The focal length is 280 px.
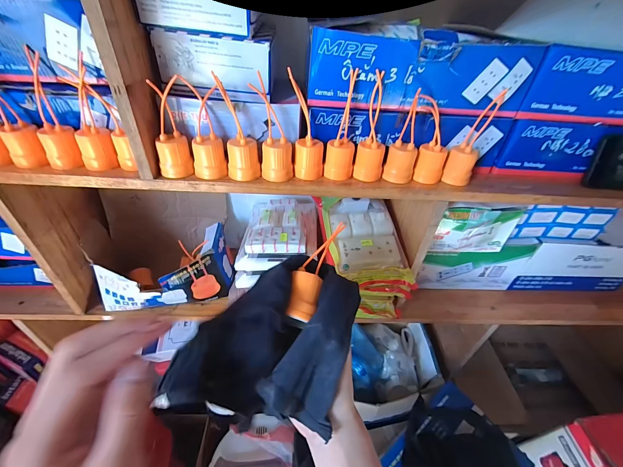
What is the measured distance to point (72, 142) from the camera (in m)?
0.36

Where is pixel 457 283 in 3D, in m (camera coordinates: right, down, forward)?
(0.331, 0.114, 0.631)

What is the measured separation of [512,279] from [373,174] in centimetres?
47.1

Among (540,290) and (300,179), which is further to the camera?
(540,290)

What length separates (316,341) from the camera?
231mm

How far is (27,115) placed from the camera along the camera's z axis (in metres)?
0.36

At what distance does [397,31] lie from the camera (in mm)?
347

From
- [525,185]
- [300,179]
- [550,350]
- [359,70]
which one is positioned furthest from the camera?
[550,350]

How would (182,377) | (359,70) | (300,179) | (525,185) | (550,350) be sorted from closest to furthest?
(182,377), (359,70), (300,179), (525,185), (550,350)

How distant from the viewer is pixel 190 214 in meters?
0.62

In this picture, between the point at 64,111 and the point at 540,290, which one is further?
the point at 540,290

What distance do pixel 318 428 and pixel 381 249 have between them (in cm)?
30.0

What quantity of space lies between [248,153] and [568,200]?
46.8 cm

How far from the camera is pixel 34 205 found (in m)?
0.42

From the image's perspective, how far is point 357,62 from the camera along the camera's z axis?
32.9 centimetres

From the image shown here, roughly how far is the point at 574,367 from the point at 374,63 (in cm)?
98.3

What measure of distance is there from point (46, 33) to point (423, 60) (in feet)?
1.39

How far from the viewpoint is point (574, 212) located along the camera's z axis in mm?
532

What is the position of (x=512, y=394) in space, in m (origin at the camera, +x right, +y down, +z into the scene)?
(0.517, 0.413, 0.714)

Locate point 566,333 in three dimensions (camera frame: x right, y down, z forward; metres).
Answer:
(0.771, 0.303, 0.840)

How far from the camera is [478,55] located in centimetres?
32.5

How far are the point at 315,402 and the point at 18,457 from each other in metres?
0.18

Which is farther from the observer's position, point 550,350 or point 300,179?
point 550,350
